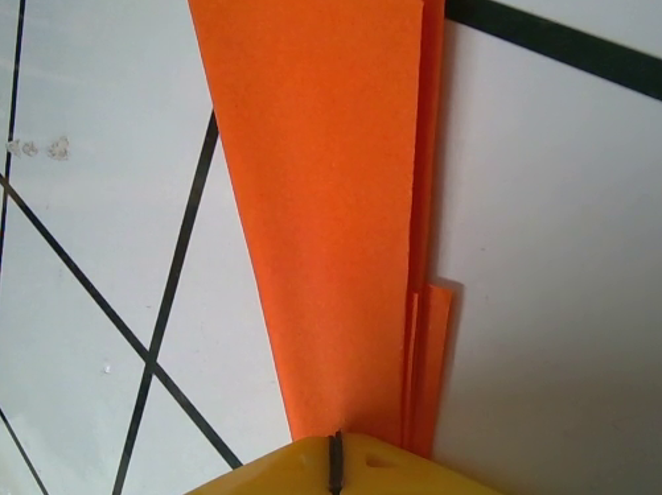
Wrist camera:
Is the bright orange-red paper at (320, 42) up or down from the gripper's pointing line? Up.
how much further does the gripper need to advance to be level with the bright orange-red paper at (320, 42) 23 mm forward.
